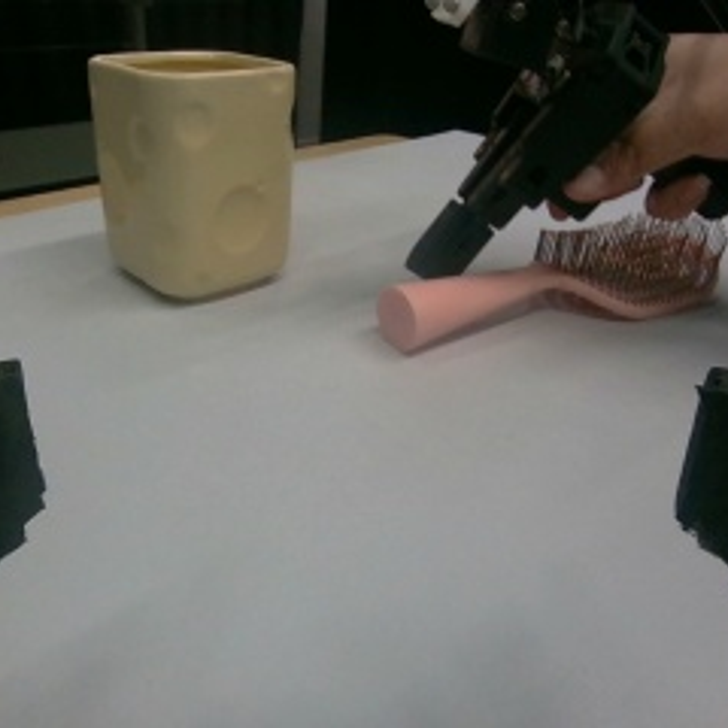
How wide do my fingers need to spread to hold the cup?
The cup: about 0.095 metres.
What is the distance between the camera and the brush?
Estimated at 0.340 metres.
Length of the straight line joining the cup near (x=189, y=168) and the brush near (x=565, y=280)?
Around 0.199 metres.
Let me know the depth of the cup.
0.297 metres from the camera.
